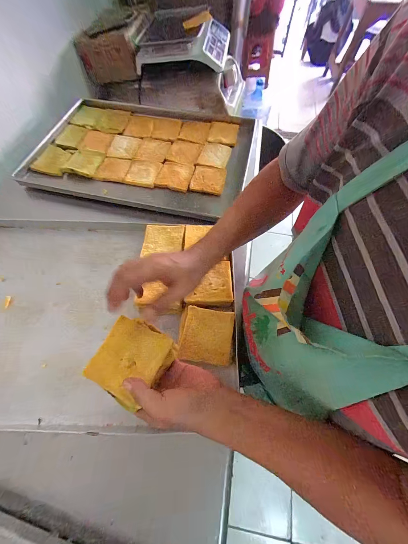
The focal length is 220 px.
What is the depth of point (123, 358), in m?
0.296
